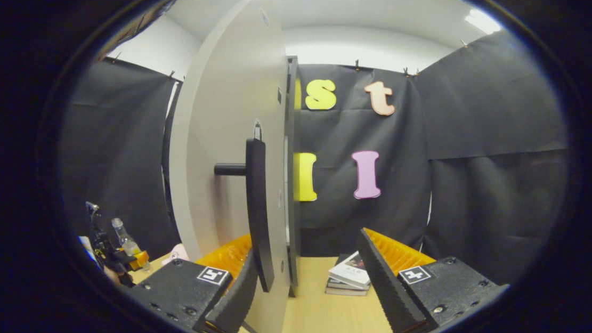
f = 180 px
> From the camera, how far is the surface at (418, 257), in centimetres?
7.5 cm
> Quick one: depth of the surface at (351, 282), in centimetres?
40.4 cm
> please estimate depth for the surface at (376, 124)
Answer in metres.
0.704 m
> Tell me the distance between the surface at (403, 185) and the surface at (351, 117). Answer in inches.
16.9 in
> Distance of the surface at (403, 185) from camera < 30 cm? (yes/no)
no
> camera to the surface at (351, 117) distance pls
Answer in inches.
28.6 in
